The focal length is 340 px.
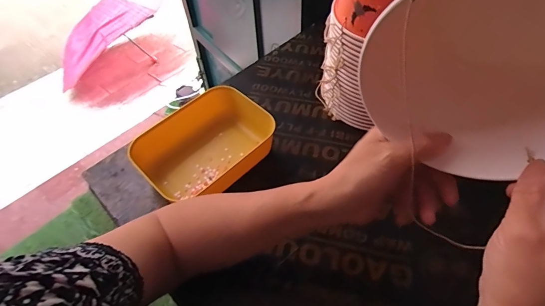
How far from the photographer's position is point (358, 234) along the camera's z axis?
449 millimetres

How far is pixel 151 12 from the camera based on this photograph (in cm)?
194.6

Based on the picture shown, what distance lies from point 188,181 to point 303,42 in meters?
0.379

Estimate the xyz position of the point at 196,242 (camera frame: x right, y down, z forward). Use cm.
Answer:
(-7.7, 9.2, 34.7)

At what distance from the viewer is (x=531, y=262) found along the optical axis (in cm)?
21.3

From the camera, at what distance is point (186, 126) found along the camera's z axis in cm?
53.1

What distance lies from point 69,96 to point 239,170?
252.6 centimetres

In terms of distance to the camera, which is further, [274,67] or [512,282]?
[274,67]

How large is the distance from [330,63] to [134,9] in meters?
1.921

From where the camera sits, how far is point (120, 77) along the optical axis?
2.558 meters

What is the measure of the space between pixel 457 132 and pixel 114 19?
85.85 inches

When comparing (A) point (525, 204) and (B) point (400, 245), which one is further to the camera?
(B) point (400, 245)

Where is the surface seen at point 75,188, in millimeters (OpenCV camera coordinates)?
(-920, 167, 1587)

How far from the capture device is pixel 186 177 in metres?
0.513

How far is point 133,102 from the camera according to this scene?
2200mm

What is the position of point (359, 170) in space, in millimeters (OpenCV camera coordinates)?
(74, 15, 290)

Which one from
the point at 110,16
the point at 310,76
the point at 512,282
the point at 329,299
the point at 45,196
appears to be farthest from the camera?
the point at 110,16

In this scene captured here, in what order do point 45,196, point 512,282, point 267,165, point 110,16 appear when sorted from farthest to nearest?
point 110,16, point 45,196, point 267,165, point 512,282

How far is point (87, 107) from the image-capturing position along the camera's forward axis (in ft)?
7.704

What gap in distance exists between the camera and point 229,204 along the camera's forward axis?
13.95 inches

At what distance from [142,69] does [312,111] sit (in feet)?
7.307

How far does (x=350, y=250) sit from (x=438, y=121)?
214mm
